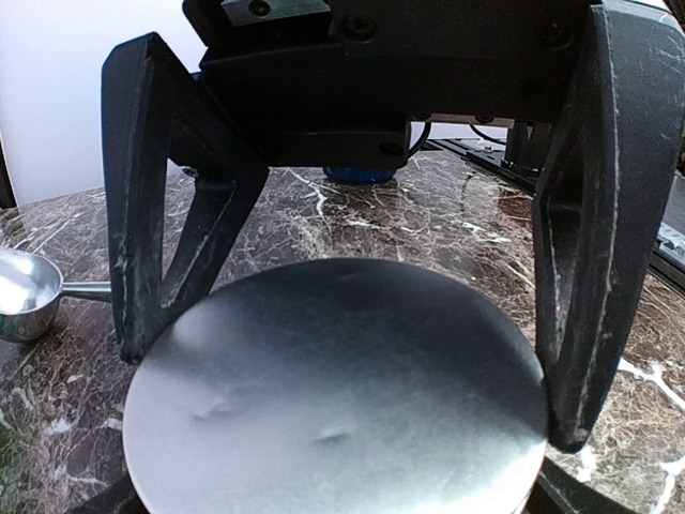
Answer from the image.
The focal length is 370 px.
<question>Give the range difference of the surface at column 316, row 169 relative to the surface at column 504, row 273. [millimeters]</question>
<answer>203</answer>
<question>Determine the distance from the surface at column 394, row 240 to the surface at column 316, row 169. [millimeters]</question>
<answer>195</answer>
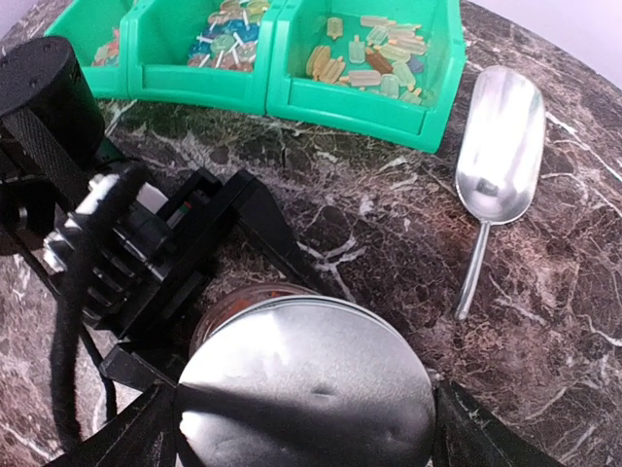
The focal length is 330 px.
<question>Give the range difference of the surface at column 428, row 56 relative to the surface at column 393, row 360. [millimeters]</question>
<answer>154</answer>
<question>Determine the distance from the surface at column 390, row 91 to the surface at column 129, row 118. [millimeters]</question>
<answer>230</answer>
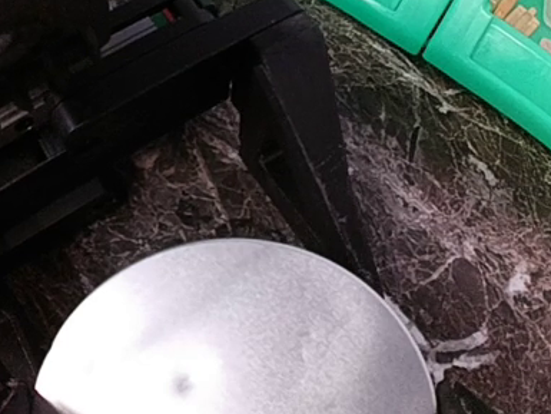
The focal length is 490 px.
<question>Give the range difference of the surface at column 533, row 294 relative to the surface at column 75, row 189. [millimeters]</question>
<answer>30</answer>
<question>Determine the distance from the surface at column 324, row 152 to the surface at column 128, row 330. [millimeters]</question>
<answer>63</answer>
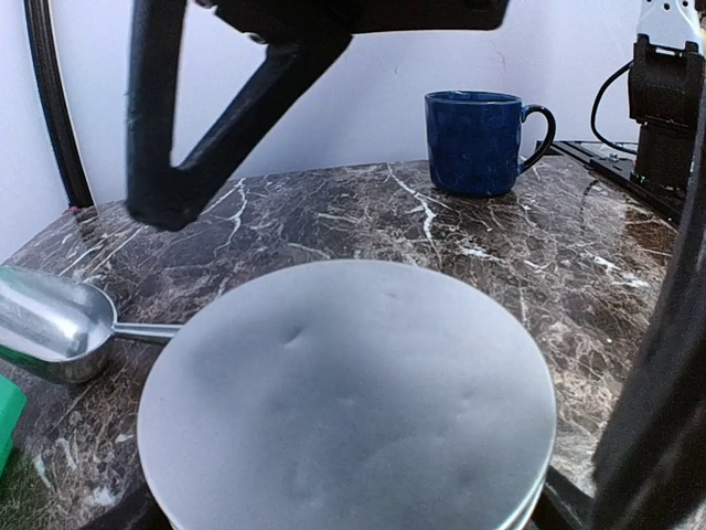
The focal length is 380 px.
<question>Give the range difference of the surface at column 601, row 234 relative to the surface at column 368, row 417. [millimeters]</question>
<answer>180</answer>
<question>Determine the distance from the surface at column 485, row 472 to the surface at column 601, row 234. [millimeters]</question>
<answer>263</answer>
